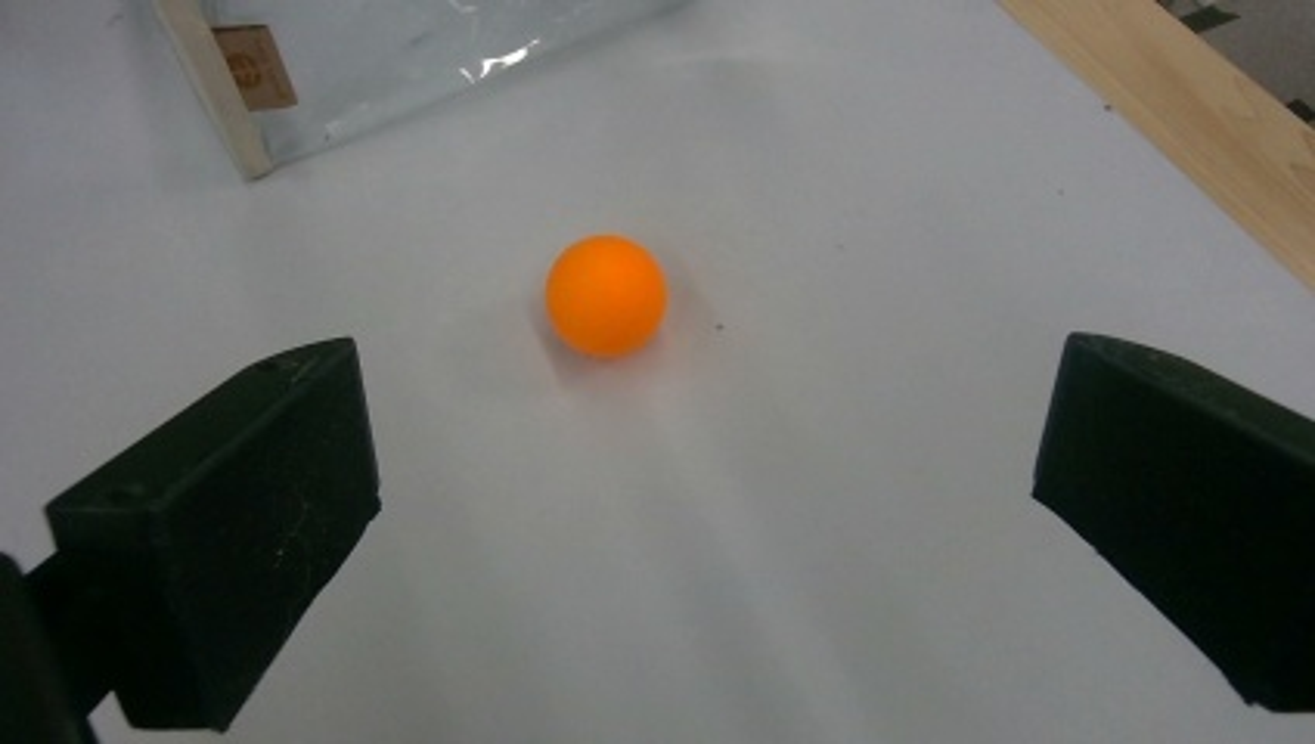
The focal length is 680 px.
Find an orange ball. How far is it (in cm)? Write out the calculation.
Pixel: (606, 292)
Edge pixels: (547, 297), (668, 297)
Size in the image = 668 - 547 = 121 px
Physical size ≈ 3.9 cm
Depth = focal length * physical size / size in the image = 680 * 3.9 / 121 = 21.9 cm
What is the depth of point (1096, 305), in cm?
24.9
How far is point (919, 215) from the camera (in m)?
0.265
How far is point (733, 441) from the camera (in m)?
0.226
